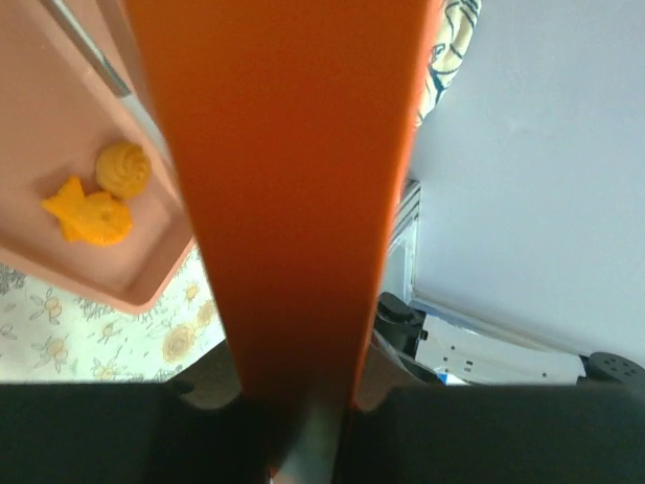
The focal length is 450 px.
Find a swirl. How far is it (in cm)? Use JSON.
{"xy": [123, 162], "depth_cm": 30.5}
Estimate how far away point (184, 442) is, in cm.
3.1
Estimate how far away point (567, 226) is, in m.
0.74
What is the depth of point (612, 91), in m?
0.60
